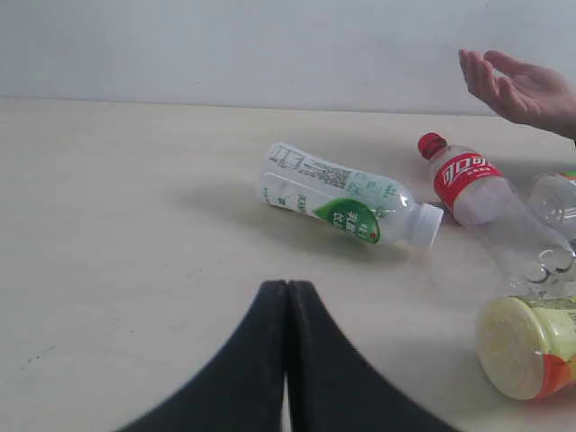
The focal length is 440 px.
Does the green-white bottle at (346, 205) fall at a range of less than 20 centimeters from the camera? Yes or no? no
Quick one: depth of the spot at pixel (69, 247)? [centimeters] 39.4
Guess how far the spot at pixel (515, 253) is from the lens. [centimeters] 43.8
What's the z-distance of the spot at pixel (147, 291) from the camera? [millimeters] 358
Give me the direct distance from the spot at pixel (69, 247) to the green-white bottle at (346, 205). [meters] 0.248
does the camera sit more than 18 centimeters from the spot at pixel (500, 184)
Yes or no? yes
